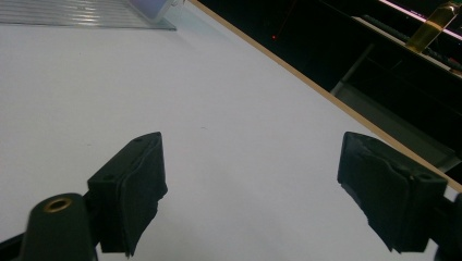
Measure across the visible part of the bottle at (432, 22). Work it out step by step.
Actual span ~ 7.0 cm
Edges: (428, 18), (441, 30)
Span in the image = sqrt((441 - 428)**2 + (30 - 18)**2) = 18 px
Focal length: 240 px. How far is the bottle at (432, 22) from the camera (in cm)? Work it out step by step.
Distance from the camera = focal length * actual span / span in the image = 240 * 7.0 / 18 = 93.3 cm
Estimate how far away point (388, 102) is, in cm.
155.8
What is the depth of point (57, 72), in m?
0.209
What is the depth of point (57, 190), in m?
0.138
